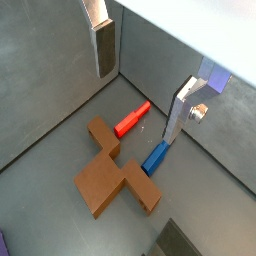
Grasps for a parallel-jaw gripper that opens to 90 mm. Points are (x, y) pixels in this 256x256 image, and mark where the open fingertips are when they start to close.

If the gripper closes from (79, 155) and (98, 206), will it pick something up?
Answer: No

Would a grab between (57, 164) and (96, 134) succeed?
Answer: No

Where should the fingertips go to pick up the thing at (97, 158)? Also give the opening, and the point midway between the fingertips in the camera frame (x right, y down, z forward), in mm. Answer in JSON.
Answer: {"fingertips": [[79, 206], [118, 165]], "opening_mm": 90, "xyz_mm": [-46, 78, 292]}

